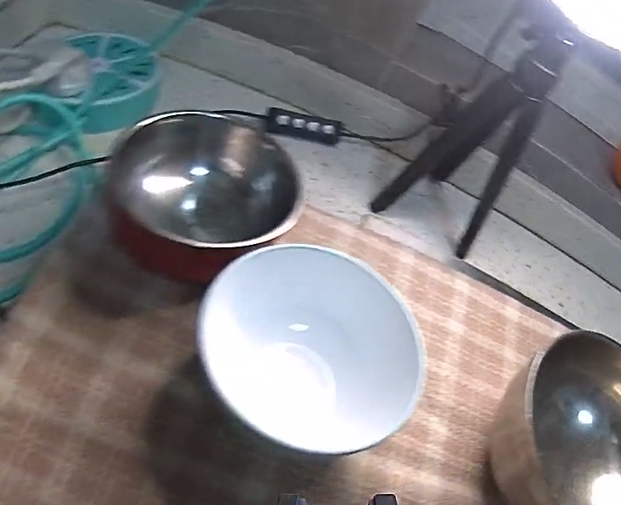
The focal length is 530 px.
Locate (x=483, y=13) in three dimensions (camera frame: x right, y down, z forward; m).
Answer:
(0.173, -0.262, 0.496)

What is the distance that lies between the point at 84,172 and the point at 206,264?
0.14 metres

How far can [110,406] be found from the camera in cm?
24.6

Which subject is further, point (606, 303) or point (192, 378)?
point (606, 303)

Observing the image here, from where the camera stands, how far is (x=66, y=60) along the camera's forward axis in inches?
13.68

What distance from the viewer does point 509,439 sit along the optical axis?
25.4cm

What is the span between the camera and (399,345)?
0.866 feet

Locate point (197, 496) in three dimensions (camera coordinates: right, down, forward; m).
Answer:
(-0.058, 0.118, 0.235)

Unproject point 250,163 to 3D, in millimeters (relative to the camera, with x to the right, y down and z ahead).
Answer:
(-37, -56, 324)

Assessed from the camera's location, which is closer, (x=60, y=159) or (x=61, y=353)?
(x=61, y=353)

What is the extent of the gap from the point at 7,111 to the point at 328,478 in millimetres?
371

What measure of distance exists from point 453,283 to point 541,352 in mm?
119

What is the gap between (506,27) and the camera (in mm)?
502

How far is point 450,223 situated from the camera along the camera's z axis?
471mm

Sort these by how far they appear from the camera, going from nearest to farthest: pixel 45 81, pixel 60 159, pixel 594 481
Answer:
pixel 594 481 < pixel 45 81 < pixel 60 159

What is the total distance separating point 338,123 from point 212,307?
0.28 metres

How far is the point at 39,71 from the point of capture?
1.083 feet

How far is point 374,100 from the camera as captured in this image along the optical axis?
18.51 inches

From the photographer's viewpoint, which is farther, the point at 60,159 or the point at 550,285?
the point at 550,285

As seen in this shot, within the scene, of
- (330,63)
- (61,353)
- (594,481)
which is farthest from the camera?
(330,63)

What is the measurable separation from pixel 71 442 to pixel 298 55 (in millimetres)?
379

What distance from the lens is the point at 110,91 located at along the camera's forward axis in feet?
1.28
